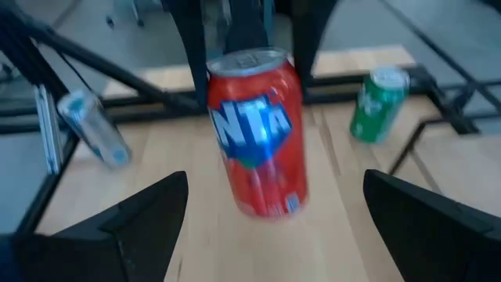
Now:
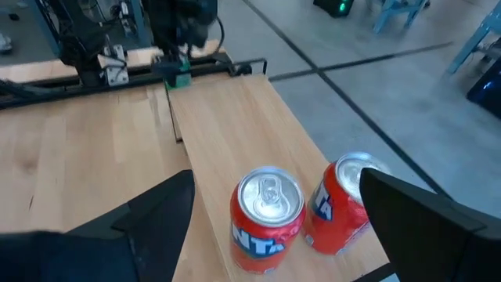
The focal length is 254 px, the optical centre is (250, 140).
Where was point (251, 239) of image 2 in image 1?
moved
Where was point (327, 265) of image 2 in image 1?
out of view
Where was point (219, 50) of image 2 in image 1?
[413, 63]
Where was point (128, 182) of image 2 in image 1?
[304, 269]
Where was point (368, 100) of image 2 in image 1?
out of view
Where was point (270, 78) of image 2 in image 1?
hidden
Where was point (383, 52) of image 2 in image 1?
out of view
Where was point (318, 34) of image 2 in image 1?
[480, 39]
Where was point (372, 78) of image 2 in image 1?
out of view
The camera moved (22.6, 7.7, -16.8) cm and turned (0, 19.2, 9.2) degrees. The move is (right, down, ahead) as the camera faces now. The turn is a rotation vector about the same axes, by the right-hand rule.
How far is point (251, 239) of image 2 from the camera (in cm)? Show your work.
Same point in image 1: it moved, so can't triangulate
Estimated depth ≈ 20.7 cm
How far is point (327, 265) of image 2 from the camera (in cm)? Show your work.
Same point in image 1: out of view, so can't triangulate
Estimated depth ≈ 28.8 cm
